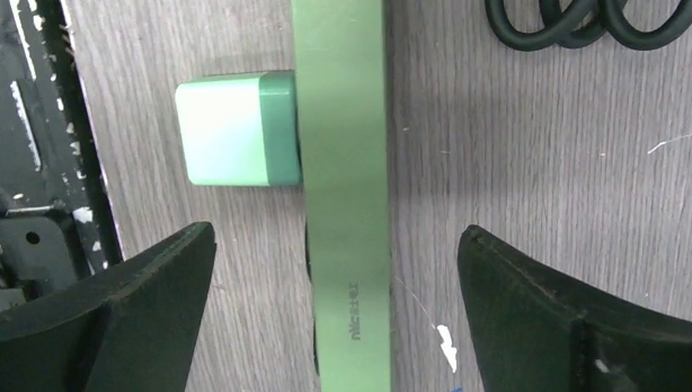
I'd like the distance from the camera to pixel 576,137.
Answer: Estimated at 20.3 cm.
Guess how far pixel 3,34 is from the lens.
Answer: Depth: 19.3 cm.
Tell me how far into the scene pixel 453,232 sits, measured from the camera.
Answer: It's about 22.0 cm away.
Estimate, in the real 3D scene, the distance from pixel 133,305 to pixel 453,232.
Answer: Looks like 15.4 cm.
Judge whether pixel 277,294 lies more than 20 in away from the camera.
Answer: No
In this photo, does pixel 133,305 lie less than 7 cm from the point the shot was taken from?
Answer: No
